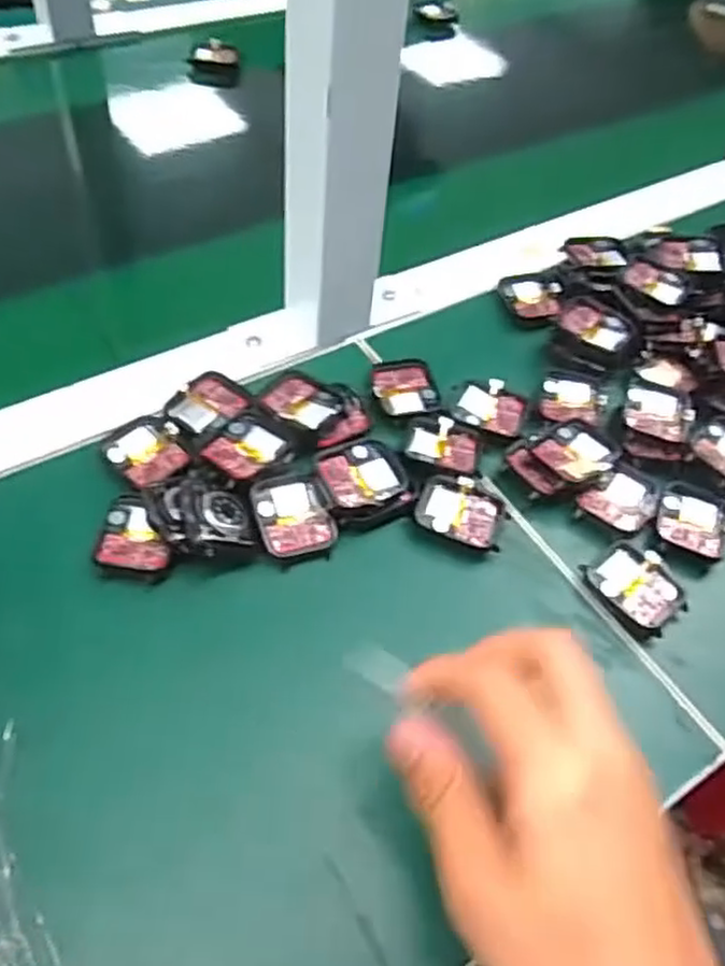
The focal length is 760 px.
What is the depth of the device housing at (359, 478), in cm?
38.8
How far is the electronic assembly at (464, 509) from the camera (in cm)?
38.8
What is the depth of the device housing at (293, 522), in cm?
37.6
